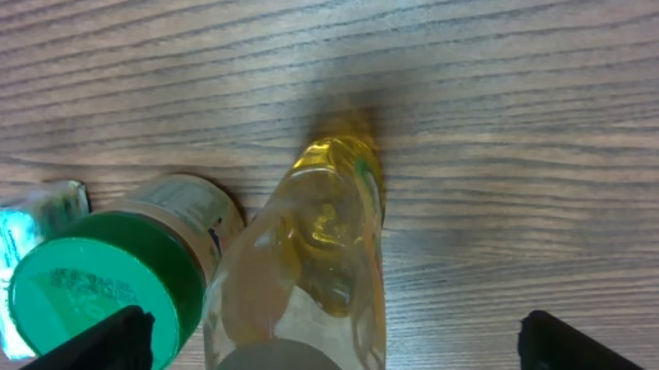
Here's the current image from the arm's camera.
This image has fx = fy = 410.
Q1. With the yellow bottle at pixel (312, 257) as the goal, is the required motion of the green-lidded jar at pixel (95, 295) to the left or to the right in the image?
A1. right

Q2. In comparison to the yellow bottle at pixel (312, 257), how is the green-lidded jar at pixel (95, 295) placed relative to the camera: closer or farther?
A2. farther

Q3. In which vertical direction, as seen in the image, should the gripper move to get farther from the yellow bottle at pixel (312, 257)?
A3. down

